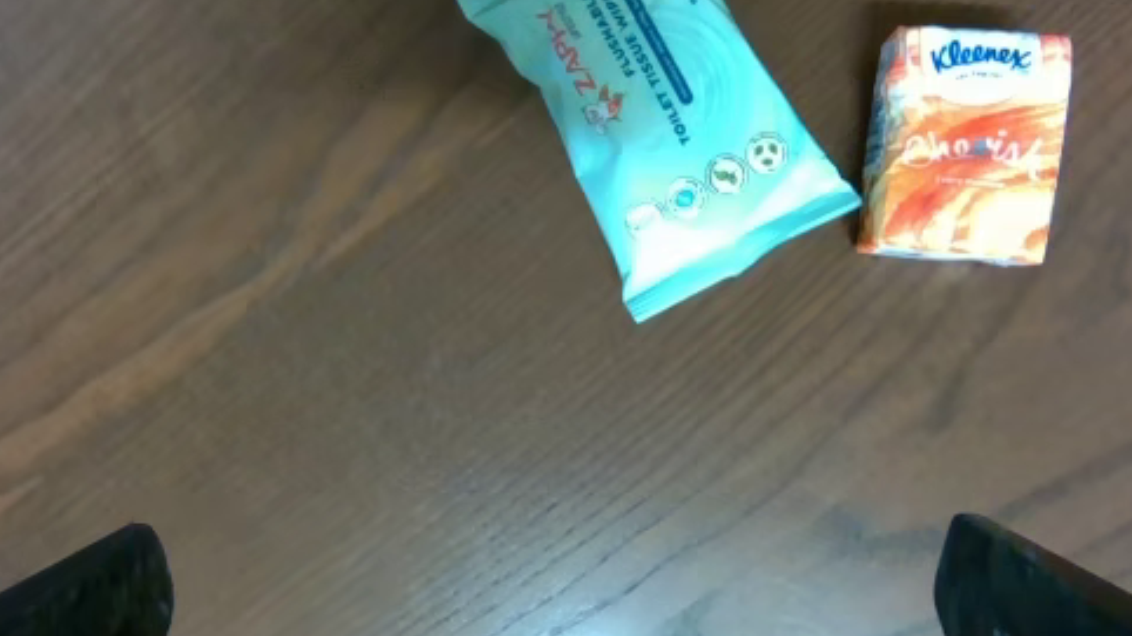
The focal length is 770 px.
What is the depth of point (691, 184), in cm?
25.2
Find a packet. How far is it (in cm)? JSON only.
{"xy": [973, 83], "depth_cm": 23.9}
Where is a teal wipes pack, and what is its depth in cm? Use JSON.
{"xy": [705, 174], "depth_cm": 25.2}
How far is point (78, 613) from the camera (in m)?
0.078
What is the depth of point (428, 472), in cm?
28.4
